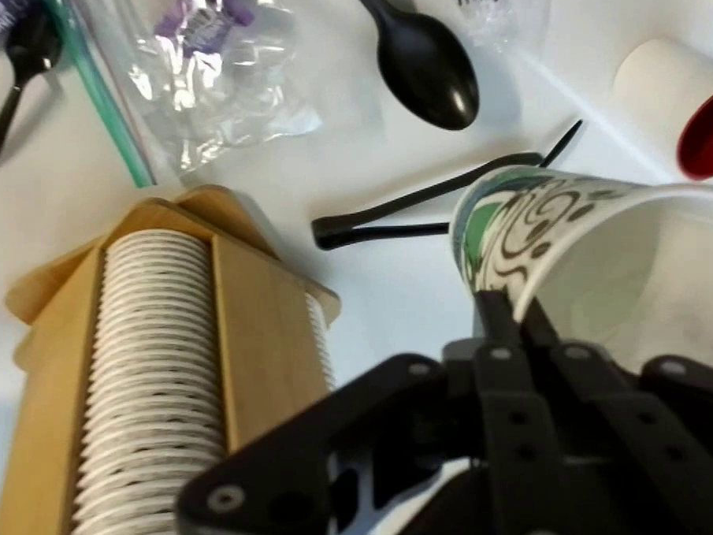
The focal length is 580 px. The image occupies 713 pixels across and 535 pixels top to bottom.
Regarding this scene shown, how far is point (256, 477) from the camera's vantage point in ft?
0.295

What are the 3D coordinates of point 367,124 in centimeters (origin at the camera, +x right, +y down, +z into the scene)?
(1.0, -12.2, 49.5)

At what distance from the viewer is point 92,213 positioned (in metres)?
0.494

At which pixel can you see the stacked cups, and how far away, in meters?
(154, 377), 0.365 meters

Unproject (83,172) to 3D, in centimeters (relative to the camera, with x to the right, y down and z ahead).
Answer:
(-21.2, -7.4, 46.9)

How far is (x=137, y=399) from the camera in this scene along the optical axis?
0.354 metres

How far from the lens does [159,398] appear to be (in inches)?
13.97

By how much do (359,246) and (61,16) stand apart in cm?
30.7

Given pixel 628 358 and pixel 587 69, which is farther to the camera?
pixel 587 69

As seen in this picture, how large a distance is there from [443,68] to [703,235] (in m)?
0.296

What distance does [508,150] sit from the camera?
54.2cm

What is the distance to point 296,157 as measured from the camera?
50.1cm

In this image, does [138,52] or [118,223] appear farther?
[118,223]

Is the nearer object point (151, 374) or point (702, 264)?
point (702, 264)

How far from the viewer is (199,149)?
46.9cm

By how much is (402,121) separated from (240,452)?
1.430 ft

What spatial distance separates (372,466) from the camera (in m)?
0.107

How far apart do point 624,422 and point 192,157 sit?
1.427 feet
